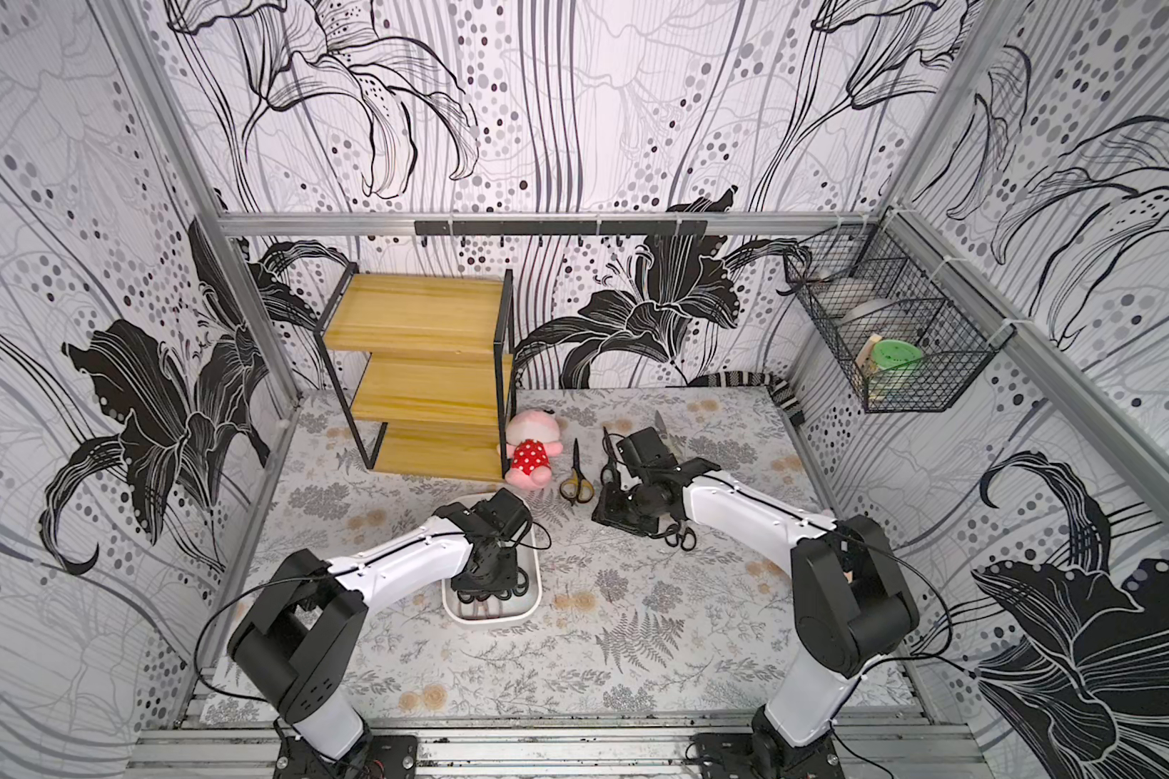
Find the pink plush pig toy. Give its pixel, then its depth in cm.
(532, 436), 107.9 cm
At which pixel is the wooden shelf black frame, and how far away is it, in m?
(421, 367), 1.064 m
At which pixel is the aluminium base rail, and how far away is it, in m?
(883, 761), 0.756 m
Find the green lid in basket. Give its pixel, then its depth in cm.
(887, 352), 81.3 cm
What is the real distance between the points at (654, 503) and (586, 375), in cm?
59.5
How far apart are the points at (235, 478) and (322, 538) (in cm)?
22.5
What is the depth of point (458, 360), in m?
0.81
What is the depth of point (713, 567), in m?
0.95
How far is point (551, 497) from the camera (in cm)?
105.5
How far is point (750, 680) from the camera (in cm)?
82.6
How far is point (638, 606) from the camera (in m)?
0.91
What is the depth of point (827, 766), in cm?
74.3
